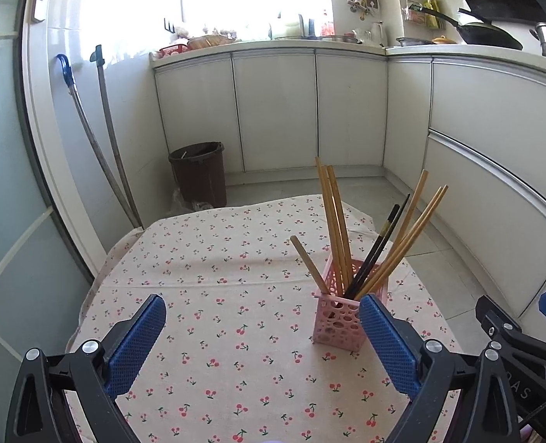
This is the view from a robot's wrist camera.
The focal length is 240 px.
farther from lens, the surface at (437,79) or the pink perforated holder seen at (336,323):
the surface at (437,79)
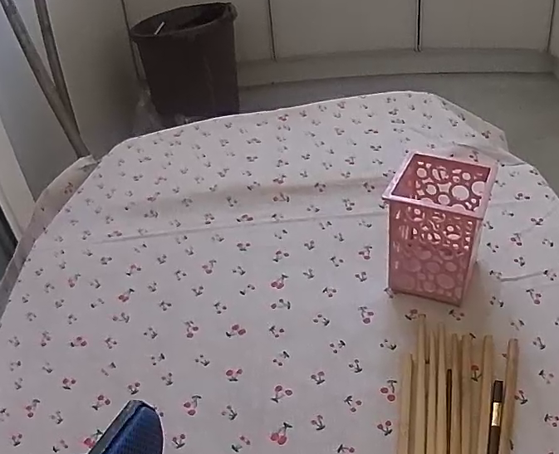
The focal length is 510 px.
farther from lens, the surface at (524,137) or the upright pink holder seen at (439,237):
the surface at (524,137)
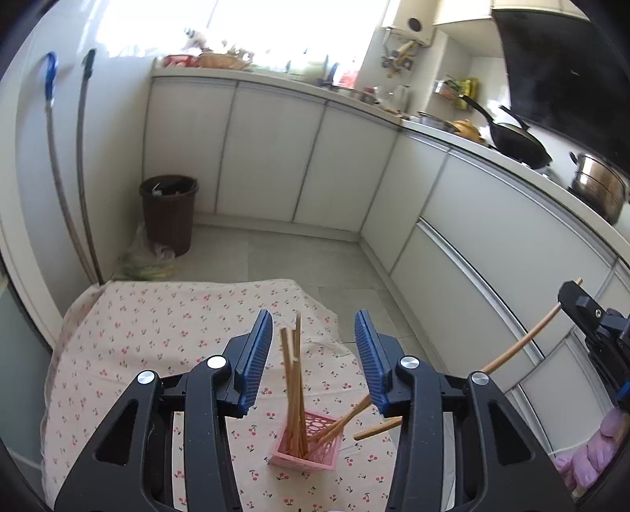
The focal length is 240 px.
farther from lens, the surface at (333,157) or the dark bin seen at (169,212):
the surface at (333,157)
